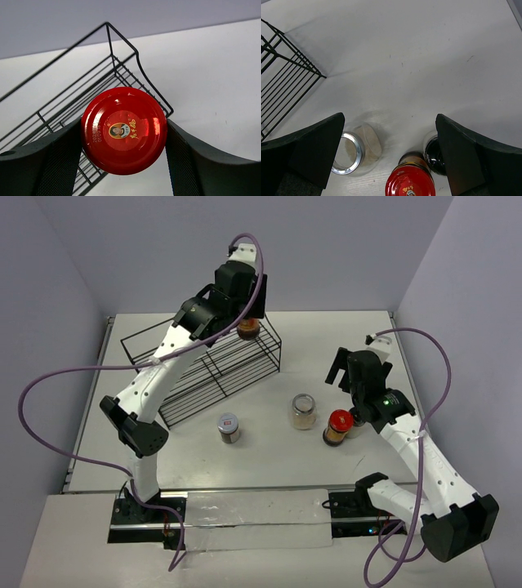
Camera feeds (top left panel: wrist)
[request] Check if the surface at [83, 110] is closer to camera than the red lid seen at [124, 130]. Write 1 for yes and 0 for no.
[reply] 0
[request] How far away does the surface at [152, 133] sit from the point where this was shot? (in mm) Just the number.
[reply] 126
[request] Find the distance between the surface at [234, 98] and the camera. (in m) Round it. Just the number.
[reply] 0.53
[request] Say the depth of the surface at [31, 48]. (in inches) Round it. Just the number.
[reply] 21
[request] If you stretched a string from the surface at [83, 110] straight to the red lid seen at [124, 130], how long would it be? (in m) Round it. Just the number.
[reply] 0.41
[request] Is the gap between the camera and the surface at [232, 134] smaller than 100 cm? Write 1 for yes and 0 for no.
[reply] 1
